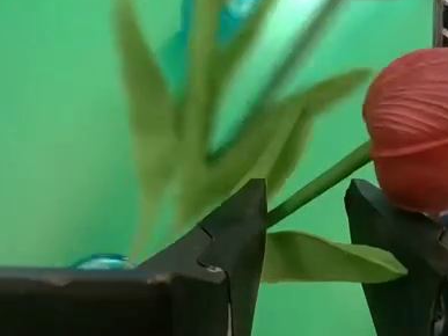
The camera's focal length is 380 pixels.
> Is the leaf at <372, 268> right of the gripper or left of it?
Right
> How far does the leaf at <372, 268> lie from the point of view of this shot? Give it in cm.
7.6 cm
